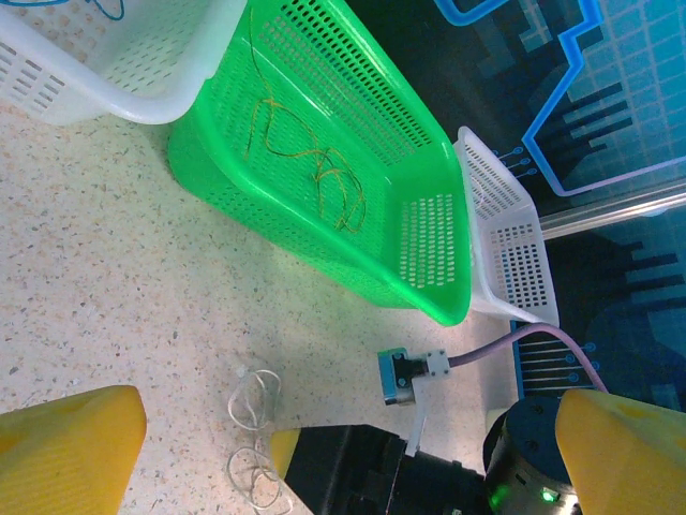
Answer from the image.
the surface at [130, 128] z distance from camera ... 12.2 inches
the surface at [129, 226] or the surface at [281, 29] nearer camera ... the surface at [129, 226]
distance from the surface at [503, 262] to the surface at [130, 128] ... 27.9 inches
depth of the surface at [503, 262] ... 32.4 inches
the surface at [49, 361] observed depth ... 9.3 inches
